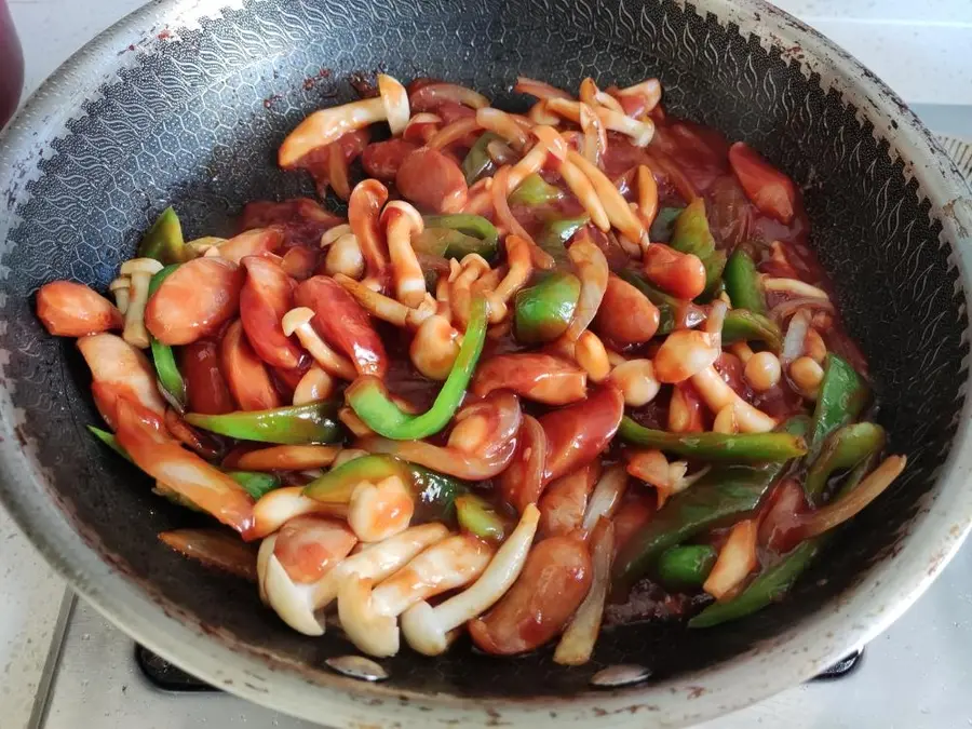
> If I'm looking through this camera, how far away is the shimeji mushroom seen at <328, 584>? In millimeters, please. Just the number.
319
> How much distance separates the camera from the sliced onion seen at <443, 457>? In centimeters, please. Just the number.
33.6
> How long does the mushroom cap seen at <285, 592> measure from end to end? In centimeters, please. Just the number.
2.7
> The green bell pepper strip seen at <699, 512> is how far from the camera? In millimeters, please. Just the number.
336
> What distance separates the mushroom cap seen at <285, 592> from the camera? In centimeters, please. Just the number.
31.2
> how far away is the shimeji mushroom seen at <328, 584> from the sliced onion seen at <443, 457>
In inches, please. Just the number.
1.9
